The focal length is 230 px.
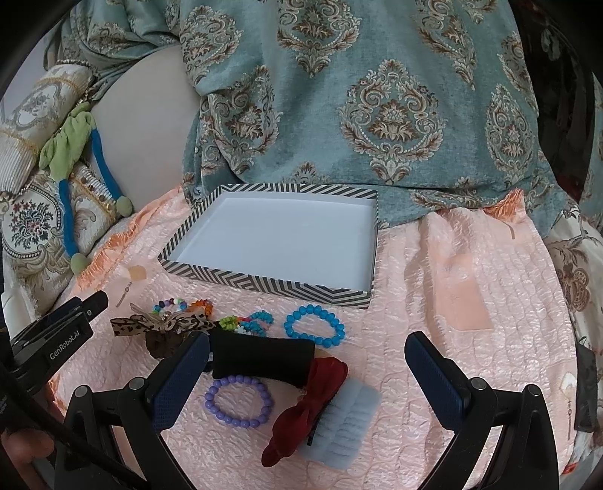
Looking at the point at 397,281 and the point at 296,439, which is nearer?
the point at 296,439

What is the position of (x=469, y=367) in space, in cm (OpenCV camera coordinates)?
(18.4, 11.0, 19.2)

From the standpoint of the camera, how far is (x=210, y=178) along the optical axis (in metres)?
0.46

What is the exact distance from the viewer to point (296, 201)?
444 millimetres

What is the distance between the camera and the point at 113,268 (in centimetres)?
38.3

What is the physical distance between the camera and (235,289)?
0.32m

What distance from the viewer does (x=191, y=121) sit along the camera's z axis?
0.46 m

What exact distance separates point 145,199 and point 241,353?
70.5 cm

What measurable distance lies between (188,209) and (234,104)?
265 millimetres

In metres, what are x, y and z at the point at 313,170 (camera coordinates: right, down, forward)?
(0.020, -0.195, 0.437)

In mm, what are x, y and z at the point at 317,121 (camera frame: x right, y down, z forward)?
(28, -288, 393)

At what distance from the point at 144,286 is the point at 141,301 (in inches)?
2.45

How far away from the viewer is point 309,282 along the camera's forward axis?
310 millimetres

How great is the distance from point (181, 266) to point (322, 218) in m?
0.25

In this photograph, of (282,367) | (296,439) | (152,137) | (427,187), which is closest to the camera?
(296,439)

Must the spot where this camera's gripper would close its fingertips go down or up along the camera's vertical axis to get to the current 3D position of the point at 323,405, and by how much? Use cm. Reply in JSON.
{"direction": "down", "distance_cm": 7.2}

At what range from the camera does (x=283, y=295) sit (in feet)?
0.97

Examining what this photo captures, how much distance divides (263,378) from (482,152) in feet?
1.80

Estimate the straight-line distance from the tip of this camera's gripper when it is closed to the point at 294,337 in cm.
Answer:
13.5

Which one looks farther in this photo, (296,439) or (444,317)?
(444,317)

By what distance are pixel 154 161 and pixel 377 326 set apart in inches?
28.00

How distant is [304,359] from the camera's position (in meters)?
0.22

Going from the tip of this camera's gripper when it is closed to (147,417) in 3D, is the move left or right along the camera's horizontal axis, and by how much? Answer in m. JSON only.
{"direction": "left", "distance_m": 0.047}

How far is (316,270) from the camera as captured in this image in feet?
1.06

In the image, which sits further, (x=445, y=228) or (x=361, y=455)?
(x=445, y=228)

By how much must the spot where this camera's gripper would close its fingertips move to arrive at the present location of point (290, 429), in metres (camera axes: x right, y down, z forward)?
(-0.010, 0.071, -0.002)

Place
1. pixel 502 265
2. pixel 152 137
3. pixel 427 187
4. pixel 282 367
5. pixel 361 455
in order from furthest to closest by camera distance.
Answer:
pixel 152 137 > pixel 427 187 > pixel 502 265 > pixel 282 367 > pixel 361 455
